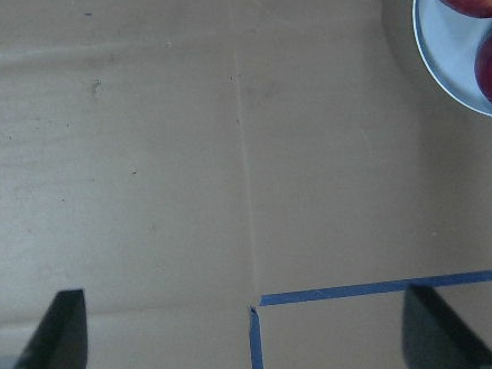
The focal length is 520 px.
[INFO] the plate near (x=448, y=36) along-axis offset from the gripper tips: 28.8cm.
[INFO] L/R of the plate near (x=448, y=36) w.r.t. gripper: Right.
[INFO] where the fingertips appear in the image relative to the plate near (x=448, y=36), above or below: Below.
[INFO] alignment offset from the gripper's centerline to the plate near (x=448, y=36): 19.5cm to the right, then 9.6cm up.
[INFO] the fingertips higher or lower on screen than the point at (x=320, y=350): Higher.
